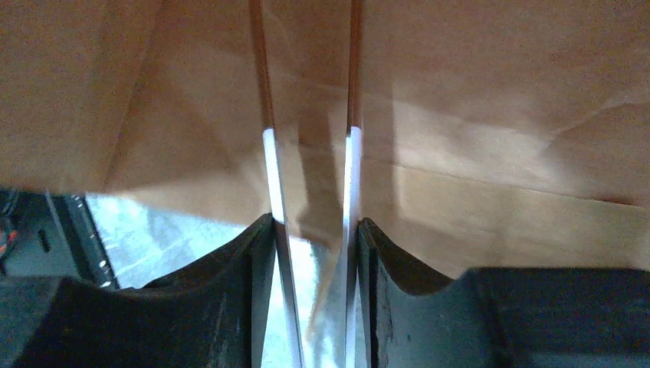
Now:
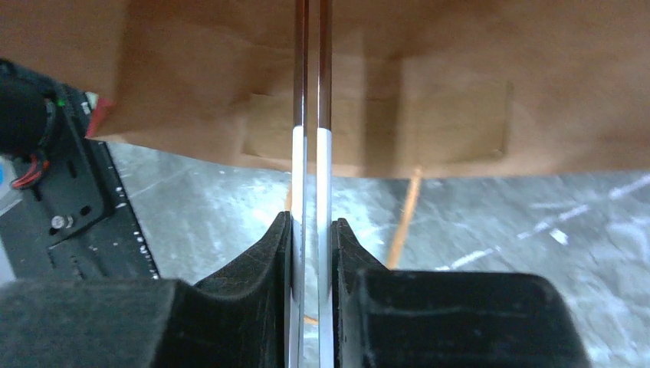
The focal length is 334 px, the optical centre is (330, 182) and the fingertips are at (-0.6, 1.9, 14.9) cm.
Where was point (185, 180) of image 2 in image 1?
[185, 252]
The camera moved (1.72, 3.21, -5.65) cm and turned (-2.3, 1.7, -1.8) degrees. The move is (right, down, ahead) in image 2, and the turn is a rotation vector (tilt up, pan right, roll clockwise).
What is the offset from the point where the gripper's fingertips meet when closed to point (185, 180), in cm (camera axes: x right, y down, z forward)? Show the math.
In image 1: (185, 252)
Lens distortion: small
With the camera's turn undone = (185, 252) rotated by (2.3, -1.7, 1.8) degrees = (172, 234)
Shift in y = 234 - 180 = 54 px
Pixels from centre = 234 - 182 = 52 px
Depth = (focal length * move down - pixels from centre * move ahead) / shift = (334 * 3.21 - 52 * (-5.65)) / 54 = (1072.14 - (-293.8)) / 54 = 1365.94 / 54 = 25.3 cm
Right of the camera = (x - centre x) * depth / focal length = (185 - 330) * 25.3 / 334 = -11.0 cm
Down from the camera = (y - centre y) * depth / focal length = (180 - 182) * 25.3 / 334 = -0.2 cm
Offset = (right, down, depth) - fingertips = (-11.0, -0.2, 25.3) - (-0.6, 1.9, 14.9) = (-10.4, -2.1, 10.4) cm
Would the fingertips close on that exact spot? no
